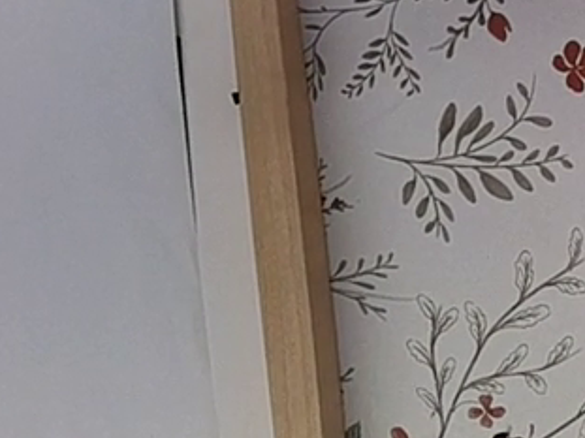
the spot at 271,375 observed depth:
21.7 cm.
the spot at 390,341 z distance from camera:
22.7 cm.
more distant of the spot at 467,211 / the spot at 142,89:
The spot at 142,89.
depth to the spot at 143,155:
25.5 cm.
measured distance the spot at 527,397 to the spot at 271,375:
9.0 cm.
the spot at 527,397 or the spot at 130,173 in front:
The spot at 527,397.
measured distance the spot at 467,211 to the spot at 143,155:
12.9 cm.
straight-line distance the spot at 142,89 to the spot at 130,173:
3.5 cm.
